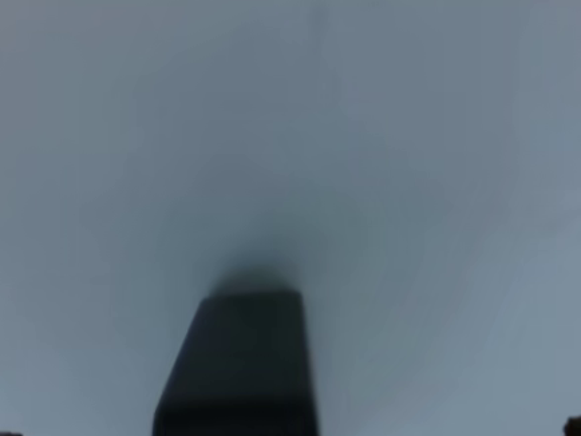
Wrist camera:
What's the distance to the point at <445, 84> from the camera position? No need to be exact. It's about 25 centimeters away.
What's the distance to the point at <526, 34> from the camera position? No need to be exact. It's about 25 centimeters away.
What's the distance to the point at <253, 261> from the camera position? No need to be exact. It's about 26 centimeters away.
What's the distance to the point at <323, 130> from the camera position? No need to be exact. It's about 25 centimeters away.
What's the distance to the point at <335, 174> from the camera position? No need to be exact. It's about 25 centimeters away.
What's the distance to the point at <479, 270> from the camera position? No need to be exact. It's about 26 centimeters away.
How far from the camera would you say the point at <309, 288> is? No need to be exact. Its depth is about 26 centimeters.
